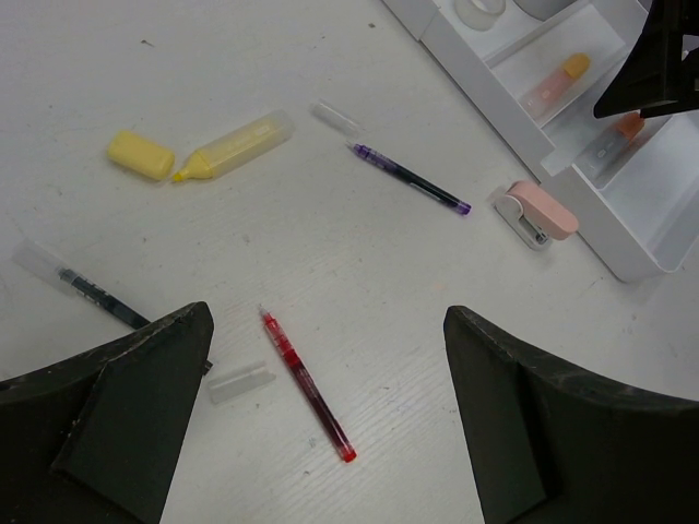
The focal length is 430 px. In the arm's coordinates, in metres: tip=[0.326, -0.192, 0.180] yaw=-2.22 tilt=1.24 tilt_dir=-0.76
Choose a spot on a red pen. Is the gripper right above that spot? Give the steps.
Red pen: at (285, 348)
Spot straight below the gripper: (263, 365)
Gap right in the image: about 0.013 m
Gap up in the image: about 0.011 m
Image right, in the arm's axes = (cos(yaw), sin(yaw)) = (cos(-2.22), sin(-2.22)) = (-0.605, -0.797)
Image up, in the arm's axes = (-sin(yaw), cos(yaw)) = (0.797, -0.605)
Move = gap right * image right + gap up * image up = 0.013 * (-0.605, -0.797) + 0.011 * (0.797, -0.605) = (0.001, -0.017) m
Goal = tip + move = (0.326, -0.192) + (0.001, -0.017) = (0.327, -0.209) m
Distance to move = sqrt(0.001^2 + (-0.017)^2) = 0.017 m
Lined up (within 0.02 m)? 0.017 < 0.02, so yes
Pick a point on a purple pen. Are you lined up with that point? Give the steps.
Purple pen: at (367, 153)
Spot straight below the gripper: (263, 365)
Gap right in the image: about 0.073 m
Gap up in the image: about 0.176 m
Image right, in the arm's axes = (cos(yaw), sin(yaw)) = (cos(-2.22), sin(-2.22)) = (-0.605, -0.797)
Image up, in the arm's axes = (-sin(yaw), cos(yaw)) = (0.797, -0.605)
Move = gap right * image right + gap up * image up = 0.073 * (-0.605, -0.797) + 0.176 * (0.797, -0.605) = (0.096, -0.165) m
Goal = tip + move = (0.326, -0.192) + (0.096, -0.165) = (0.422, -0.357) m
Distance to move = sqrt(0.096^2 + (-0.165)^2) = 0.191 m
Lined up (within 0.02 m)? 0.191 >= 0.02, so no
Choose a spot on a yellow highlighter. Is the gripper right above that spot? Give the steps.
Yellow highlighter: at (241, 146)
Spot straight below the gripper: (263, 365)
Gap right in the image: about -0.030 m
Gap up in the image: about 0.160 m
Image right, in the arm's axes = (cos(yaw), sin(yaw)) = (cos(-2.22), sin(-2.22)) = (-0.605, -0.797)
Image up, in the arm's axes = (-sin(yaw), cos(yaw)) = (0.797, -0.605)
Move = gap right * image right + gap up * image up = -0.030 * (-0.605, -0.797) + 0.160 * (0.797, -0.605) = (0.146, -0.073) m
Goal = tip + move = (0.326, -0.192) + (0.146, -0.073) = (0.472, -0.265) m
Distance to move = sqrt(0.146^2 + (-0.073)^2) = 0.163 m
Lined up (within 0.02 m)? 0.163 >= 0.02, so no
